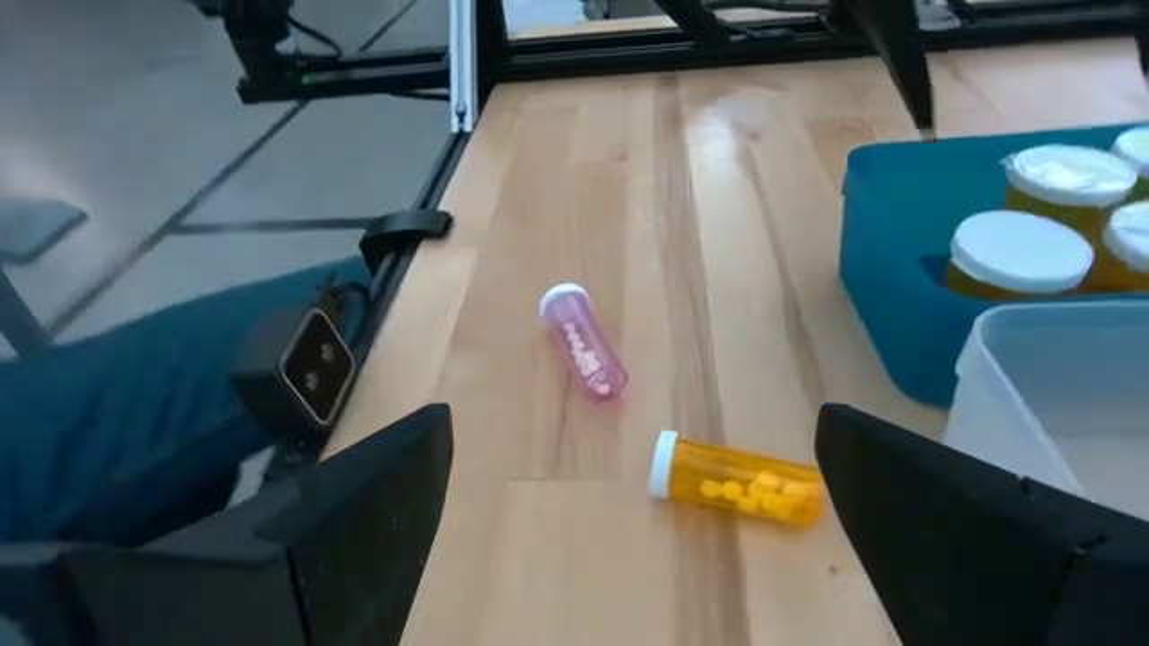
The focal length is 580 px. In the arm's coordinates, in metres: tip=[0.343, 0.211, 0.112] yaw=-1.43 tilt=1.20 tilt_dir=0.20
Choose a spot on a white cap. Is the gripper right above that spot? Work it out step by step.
White cap: at (1018, 252)
Going straight down, the gripper lands: below the picture
Offset right in the picture ~ 0.151 m
Offset up in the picture ~ 0.115 m
Picture right, in the arm's axes = (cos(yaw), sin(yaw)) = (cos(-1.43), sin(-1.43)) = (0.140, -0.990)
Picture up, in the arm's axes = (-sin(yaw), cos(yaw)) = (0.990, 0.140)
Move = offset right * picture right + offset up * picture up = 0.151 * (0.140, -0.990) + 0.115 * (0.990, 0.140) = (0.135, -0.133) m
Target = tip + move = (0.343, 0.211) + (0.135, -0.133) = (0.478, 0.078) m
Distance to move = sqrt(0.135**2 + (-0.133)**2) = 0.190 m
Lined up (within 0.02 m)? 0.190 >= 0.02, so no
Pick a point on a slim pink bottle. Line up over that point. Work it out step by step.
Slim pink bottle: at (564, 304)
Going straight down, the gripper lands: below the picture
Offset right in the picture ~ -0.032 m
Offset up in the picture ~ 0.158 m
Picture right, in the arm's axes = (cos(yaw), sin(yaw)) = (cos(-1.43), sin(-1.43)) = (0.140, -0.990)
Picture up, in the arm's axes = (-sin(yaw), cos(yaw)) = (0.990, 0.140)
Move = offset right * picture right + offset up * picture up = -0.032 * (0.140, -0.990) + 0.158 * (0.990, 0.140) = (0.152, 0.054) m
Target = tip + move = (0.343, 0.211) + (0.152, 0.054) = (0.495, 0.265) m
Distance to move = sqrt(0.152**2 + 0.054**2) = 0.161 m
Lined up to begin with (within 0.02 m)? 0.161 >= 0.02, so no
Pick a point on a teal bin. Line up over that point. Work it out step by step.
Teal bin: at (920, 185)
Going straight down, the gripper lands: below the picture
Offset right in the picture ~ 0.159 m
Offset up in the picture ~ 0.207 m
Picture right, in the arm's axes = (cos(yaw), sin(yaw)) = (cos(-1.43), sin(-1.43)) = (0.140, -0.990)
Picture up, in the arm's axes = (-sin(yaw), cos(yaw)) = (0.990, 0.140)
Move = offset right * picture right + offset up * picture up = 0.159 * (0.140, -0.990) + 0.207 * (0.990, 0.140) = (0.227, -0.128) m
Target = tip + move = (0.343, 0.211) + (0.227, -0.128) = (0.570, 0.083) m
Distance to move = sqrt(0.227**2 + (-0.128)**2) = 0.261 m
Lined up to begin with (within 0.02 m)? 0.261 >= 0.02, so no
